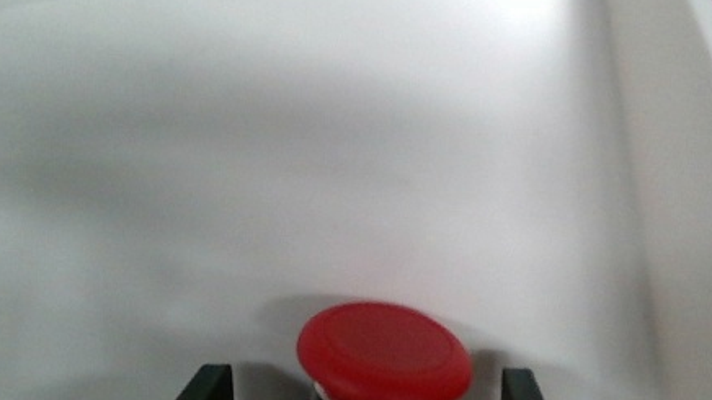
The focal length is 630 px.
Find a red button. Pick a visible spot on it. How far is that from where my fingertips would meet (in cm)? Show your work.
Where the fingertips would meet: pixel (372, 397), depth ≈ 16.4 cm
Red button: pixel (386, 361), depth ≈ 13.6 cm
Forward = object depth - fingertip depth = 13.6 - 16.4 = -2.8 cm
Right of the fingertips ≈ 0.5 cm
Down from the fingertips ≈ -1.8 cm
Distance = √(forward² + right² + down²) = √((-2.8)² + 0.5² + (-1.8)²) = 3.4 cm
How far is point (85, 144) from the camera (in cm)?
15.4
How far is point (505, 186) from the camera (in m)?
0.157
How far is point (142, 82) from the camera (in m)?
0.149
